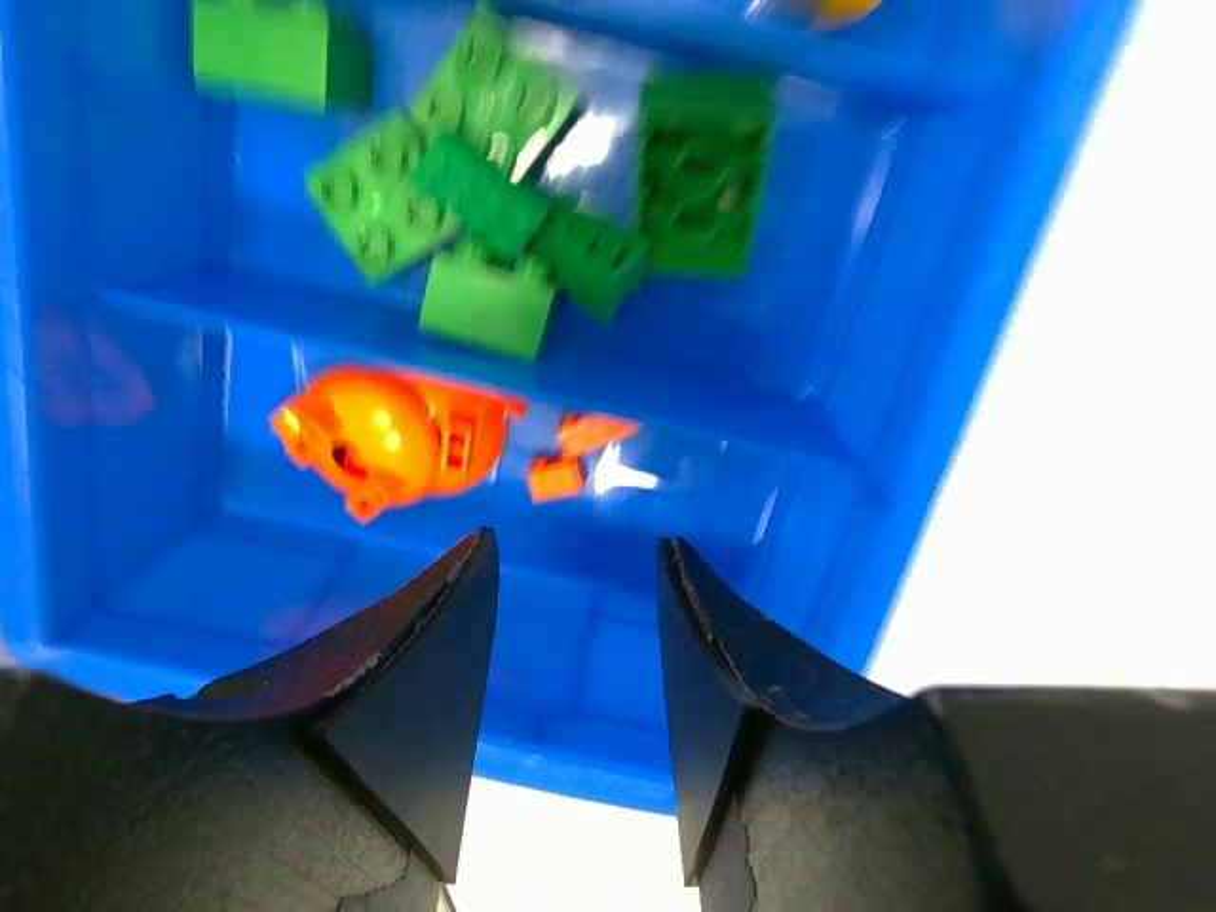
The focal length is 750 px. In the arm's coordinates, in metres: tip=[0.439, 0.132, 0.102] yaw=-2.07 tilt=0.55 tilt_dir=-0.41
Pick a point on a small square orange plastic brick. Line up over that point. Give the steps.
Small square orange plastic brick: pixel (555, 479)
Where the gripper would land: (604, 432)
Gap right in the image ≈ -0.016 m
Gap up in the image ≈ -0.015 m
Image right, in the arm's axes = (cos(yaw), sin(yaw)) = (cos(-2.07), sin(-2.07)) = (-0.479, -0.878)
Image up, in the arm's axes = (-sin(yaw), cos(yaw)) = (0.878, -0.479)
Move = gap right · image right + gap up · image up = -0.016 · (-0.479, -0.878) + (-0.015) · (0.878, -0.479) = (-0.006, 0.021) m
Goal = tip + move = (0.439, 0.132) + (-0.006, 0.021) = (0.433, 0.153) m
Distance to move = √((-0.006)² + 0.021²) = 0.022 m
Lined up already (within 0.02 m)? 0.022 ≥ 0.02, so no
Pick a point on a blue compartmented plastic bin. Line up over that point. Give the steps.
Blue compartmented plastic bin: pixel (179, 289)
Where the gripper would land: (604, 432)
Gap right in the image ≈ -0.105 m
Gap up in the image ≈ 0.046 m
Image right, in the arm's axes = (cos(yaw), sin(yaw)) = (cos(-2.07), sin(-2.07)) = (-0.479, -0.878)
Image up, in the arm's axes = (-sin(yaw), cos(yaw)) = (0.878, -0.479)
Move = gap right · image right + gap up · image up = -0.105 · (-0.479, -0.878) + 0.046 · (0.878, -0.479) = (0.091, 0.070) m
Goal = tip + move = (0.439, 0.132) + (0.091, 0.070) = (0.530, 0.202) m
Distance to move = √(0.091² + 0.070²) = 0.115 m
Lined up already (within 0.02 m)? 0.115 ≥ 0.02, so no
